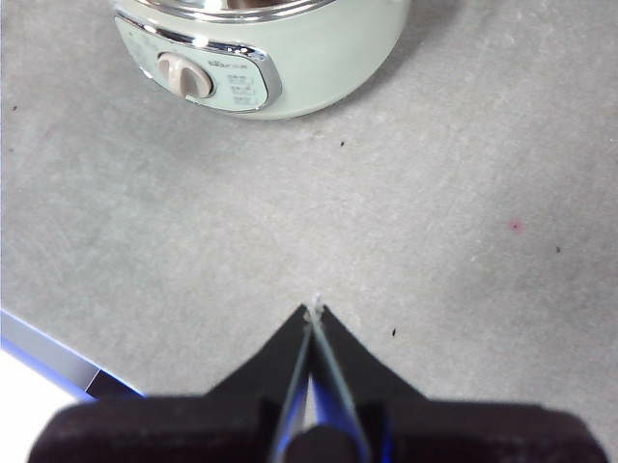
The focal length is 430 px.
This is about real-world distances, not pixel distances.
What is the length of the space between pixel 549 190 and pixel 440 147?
96mm

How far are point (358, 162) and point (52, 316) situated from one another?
0.281m

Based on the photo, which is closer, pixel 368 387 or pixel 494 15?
pixel 368 387

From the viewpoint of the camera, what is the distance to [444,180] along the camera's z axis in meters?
0.369

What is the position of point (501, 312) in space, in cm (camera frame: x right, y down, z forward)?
(14.4, 6.4, 34.1)

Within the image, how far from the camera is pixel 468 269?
0.350 meters

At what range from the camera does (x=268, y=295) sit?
0.352 m

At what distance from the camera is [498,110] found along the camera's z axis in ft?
1.255

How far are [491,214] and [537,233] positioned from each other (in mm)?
38

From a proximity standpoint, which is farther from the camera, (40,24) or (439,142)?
(40,24)

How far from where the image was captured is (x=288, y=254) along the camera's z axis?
0.359 meters

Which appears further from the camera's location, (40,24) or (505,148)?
(40,24)

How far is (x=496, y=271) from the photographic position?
1.144 ft

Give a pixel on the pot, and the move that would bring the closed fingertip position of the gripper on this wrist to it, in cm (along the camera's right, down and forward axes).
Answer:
[281,48], offset (-2.2, -14.3, 14.7)

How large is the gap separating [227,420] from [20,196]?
0.410 m

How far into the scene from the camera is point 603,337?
0.334 m

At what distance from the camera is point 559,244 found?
35.2cm

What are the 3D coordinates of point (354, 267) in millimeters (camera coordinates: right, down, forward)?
(31, 31, 354)
